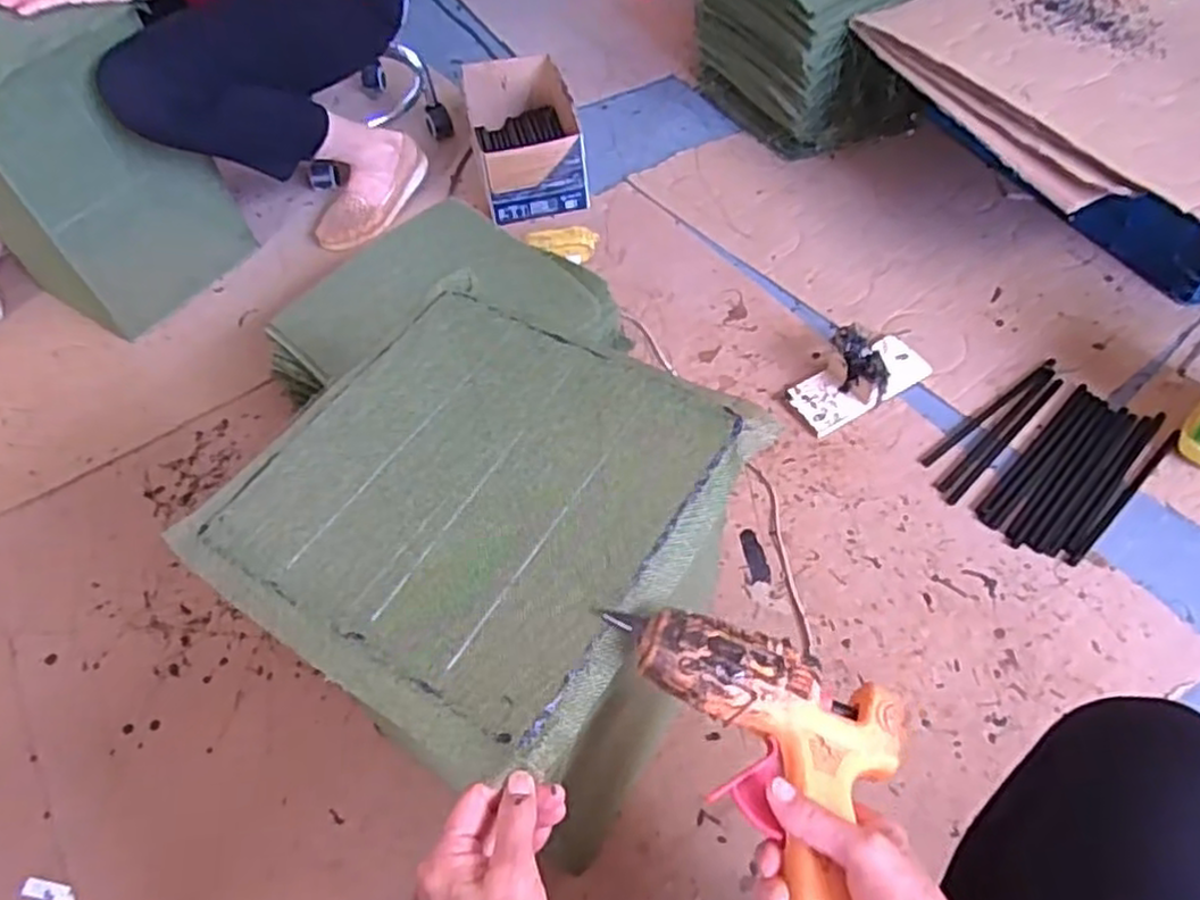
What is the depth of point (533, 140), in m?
1.330
